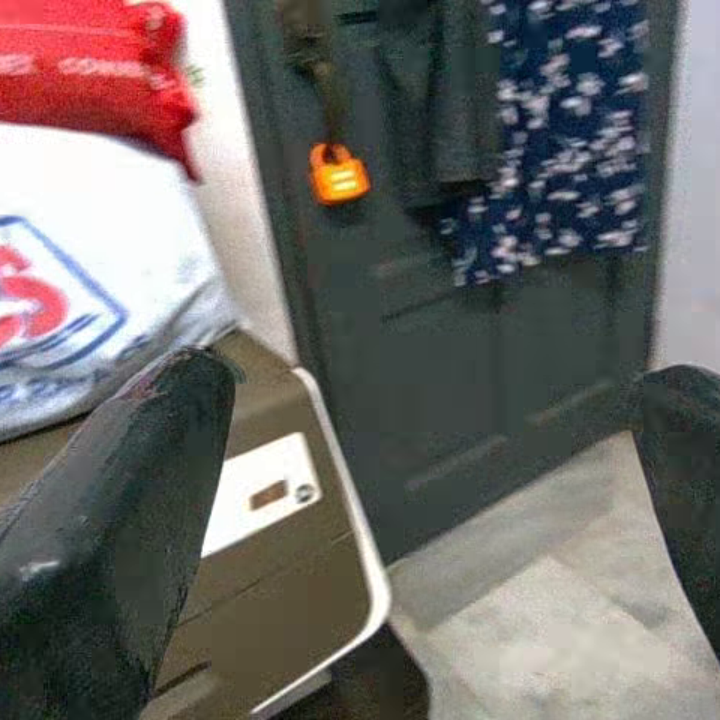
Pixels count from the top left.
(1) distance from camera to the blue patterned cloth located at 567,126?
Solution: 95.5 cm
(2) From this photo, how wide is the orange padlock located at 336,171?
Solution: 7.6 cm
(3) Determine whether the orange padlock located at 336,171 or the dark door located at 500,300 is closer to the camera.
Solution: The orange padlock
